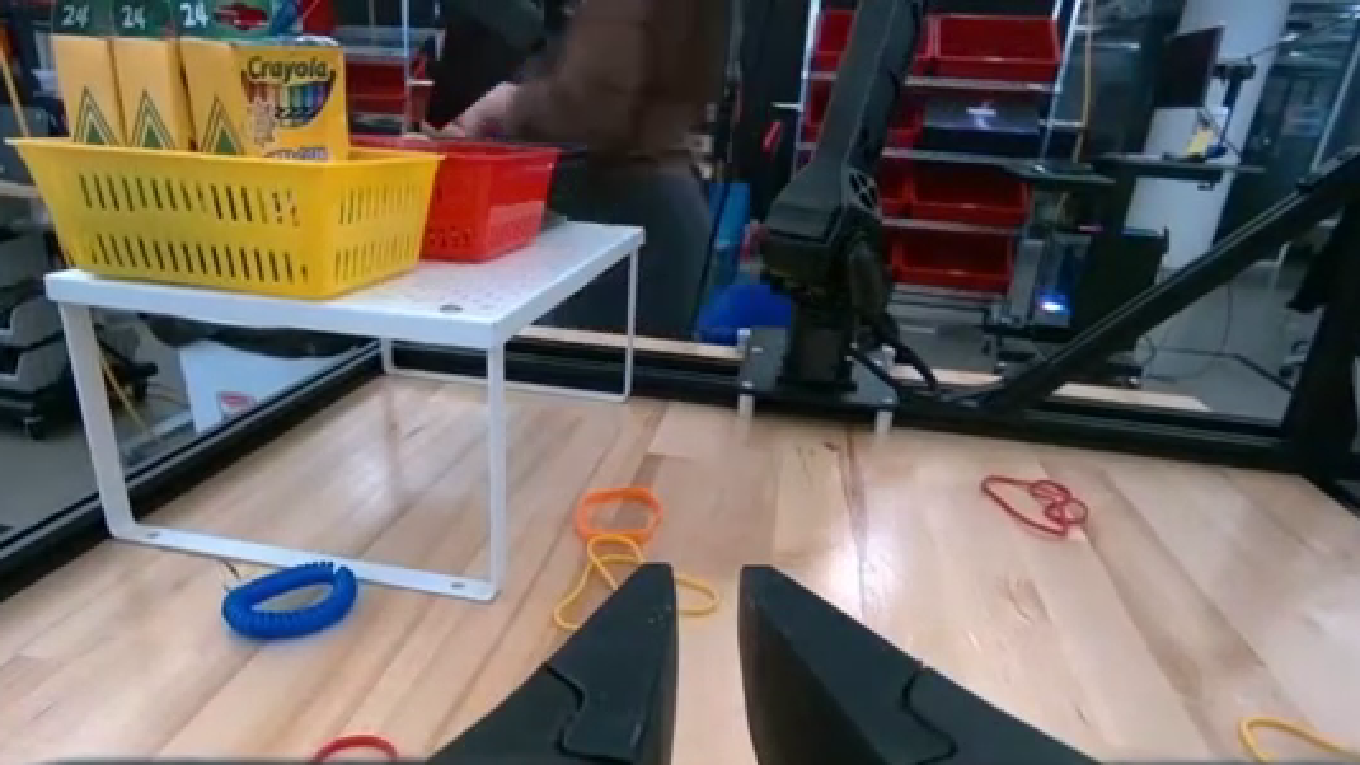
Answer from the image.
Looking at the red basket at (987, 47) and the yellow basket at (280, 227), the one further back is the red basket.
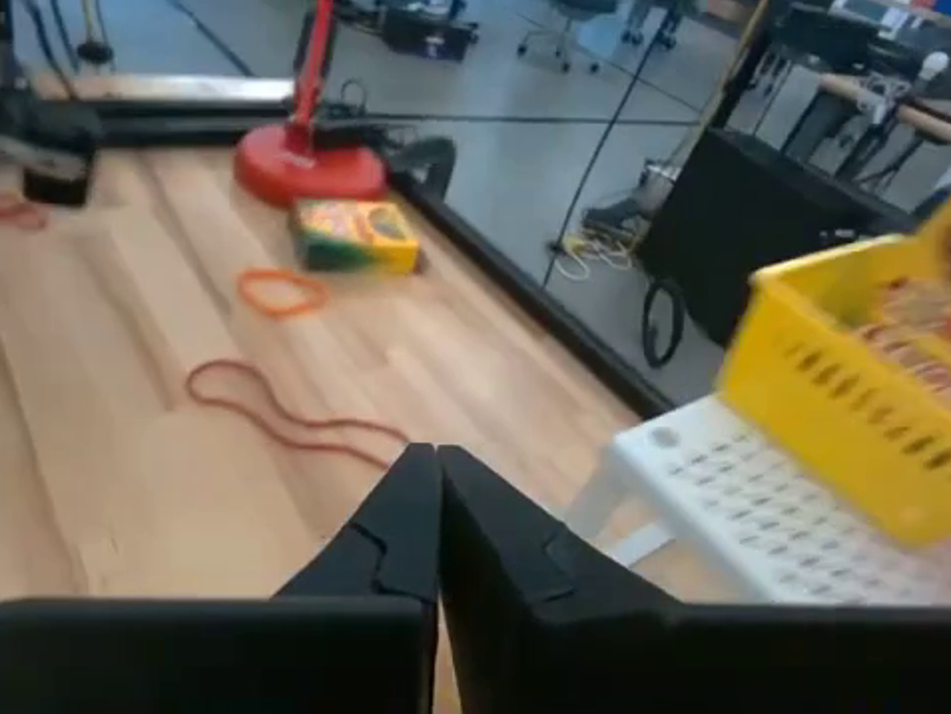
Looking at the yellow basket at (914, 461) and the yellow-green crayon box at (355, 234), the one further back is the yellow-green crayon box.
